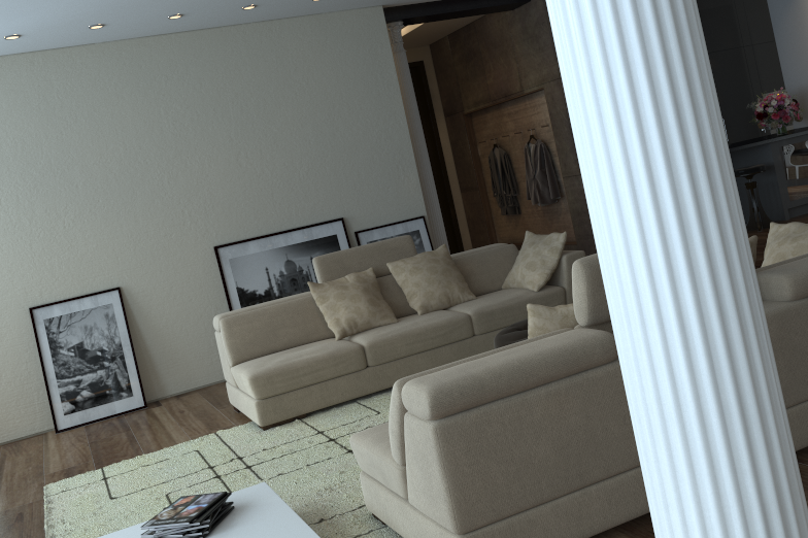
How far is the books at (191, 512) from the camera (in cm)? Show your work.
Opposite edges: (142, 528), (229, 493)
True size ≈ 37.4 cm
Size in pixels = √((229 − 142)² + (528 − 493)²) = 94 px
Focal length ≈ 910 px
Distance = focal length × true size ÷ size in pixels = 910 × 37.4 ÷ 94 = 362.1 cm
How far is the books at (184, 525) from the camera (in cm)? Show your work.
Opposite edges: (151, 533), (219, 507)
True size ≈ 29.1 cm
Size in pixels = √((219 − 151)² + (533 − 507)²) = 73 px
Distance = focal length × true size ÷ size in pixels = 910 × 29.1 ÷ 73 = 362.8 cm
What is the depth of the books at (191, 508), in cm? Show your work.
Opposite edges: (142, 528), (229, 493)
True size ≈ 37.6 cm
Size in pixels = √((229 − 142)² + (528 − 493)²) = 94 px
Distance = focal length × true size ÷ size in pixels = 910 × 37.6 ÷ 94 = 364.0 cm
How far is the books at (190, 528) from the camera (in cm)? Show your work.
Opposite edges: (143, 535), (234, 503)
True size ≈ 38.4 cm
Size in pixels = √((234 − 143)² + (535 − 503)²) = 96 px
Distance = focal length × true size ÷ size in pixels = 910 × 38.4 ÷ 96 = 364.0 cm
